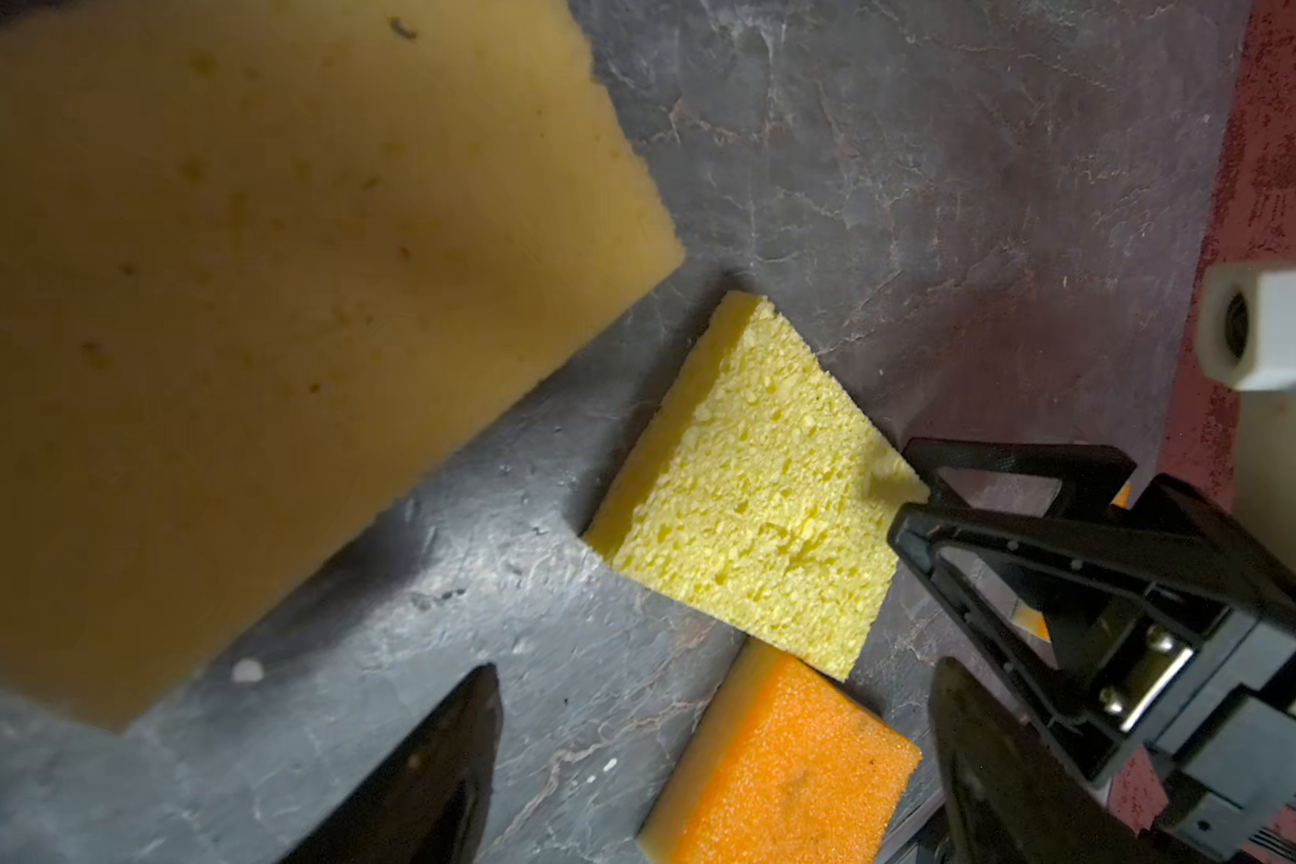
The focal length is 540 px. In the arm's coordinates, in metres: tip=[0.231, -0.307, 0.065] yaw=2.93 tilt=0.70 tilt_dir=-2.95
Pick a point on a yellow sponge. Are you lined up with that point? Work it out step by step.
Yellow sponge: pixel (755, 496)
Going straight down, the gripper lands at: (575, 562)
Error right in the image ≈ 0.047 m
Error up in the image ≈ 0.010 m
Image right, in the arm's axes = (cos(yaw), sin(yaw)) = (cos(2.93), sin(2.93)) = (-0.978, 0.210)
Image up, in the arm's axes = (-sin(yaw), cos(yaw)) = (-0.210, -0.978)
Move = error right × image right + error up × image up = 0.047 × (-0.978, 0.210) + 0.010 × (-0.210, -0.978) = (-0.048, 0.000) m
Target = tip + move = (0.231, -0.307) + (-0.048, 0.000) = (0.183, -0.307) m
Distance to move = √((-0.048)² + 0.000²) = 0.048 m
Lined up (within 0.02 m)? 0.048 ≥ 0.02, so no
